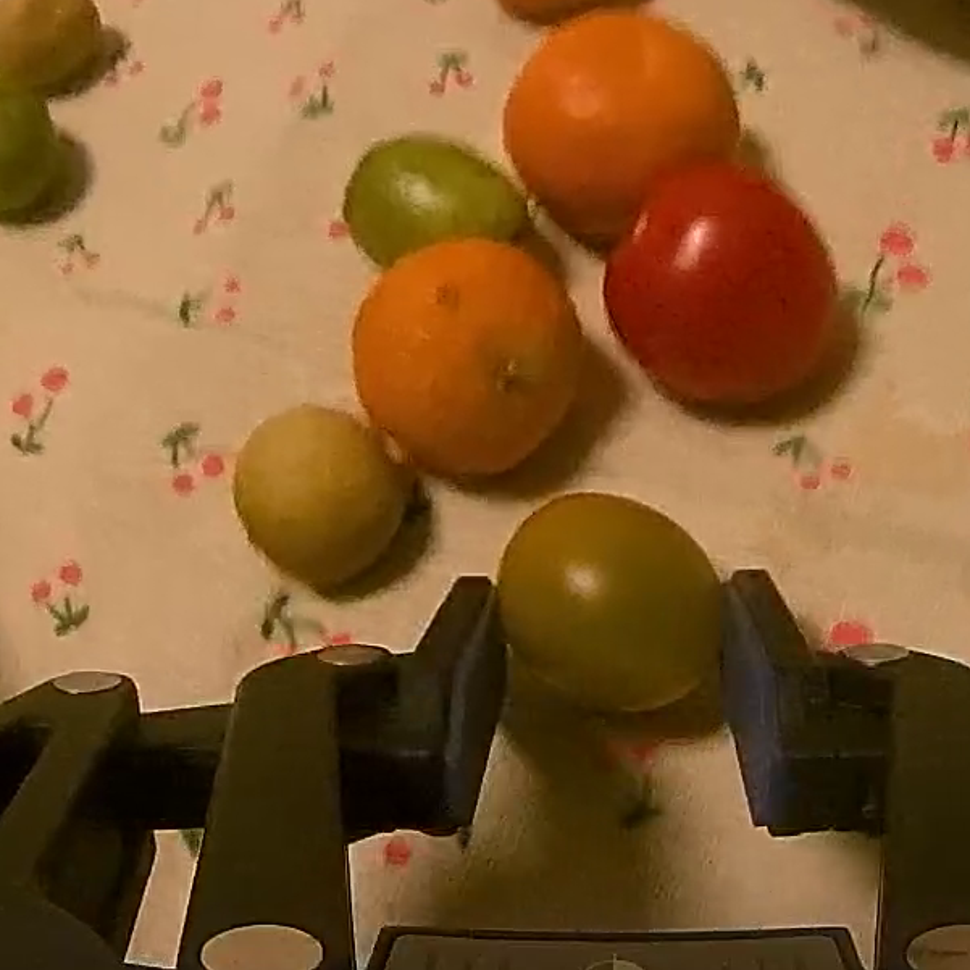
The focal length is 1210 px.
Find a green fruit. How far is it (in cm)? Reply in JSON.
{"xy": [415, 192], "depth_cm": 20.4}
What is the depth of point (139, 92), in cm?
26.0
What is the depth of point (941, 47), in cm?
24.2
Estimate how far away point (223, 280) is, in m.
0.221
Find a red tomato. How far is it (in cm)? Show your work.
Position in the image: (719, 280)
Edge pixels: (641, 208), (810, 377)
Size in pixels = √((810 - 641)² + (377 - 208)²) = 239 px
Real size ≈ 3.8 cm
Distance = focal length × real size / size in pixels = 1210 × 3.8 / 239 = 19.2 cm
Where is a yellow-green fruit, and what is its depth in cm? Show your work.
Position in the image: (315, 483)
Edge pixels: (256, 431), (380, 556)
Size in pixels = √((380 - 256)² + (556 - 431)²) = 176 px
Real size ≈ 2.7 cm
Distance = focal length × real size / size in pixels = 1210 × 2.7 / 176 = 18.6 cm
